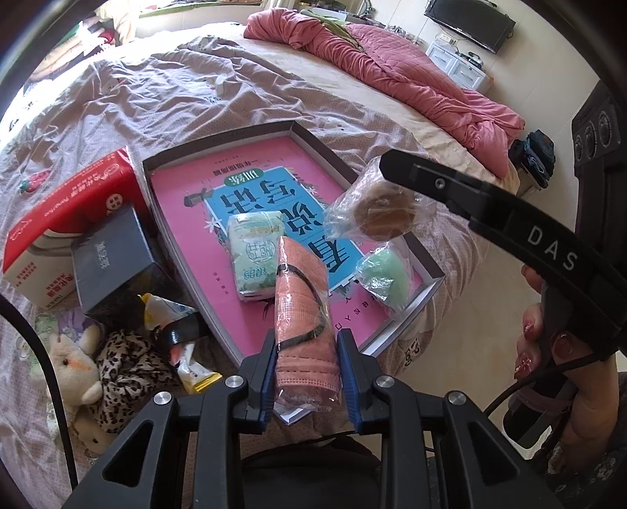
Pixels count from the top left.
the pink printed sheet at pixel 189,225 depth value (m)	0.218
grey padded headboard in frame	no
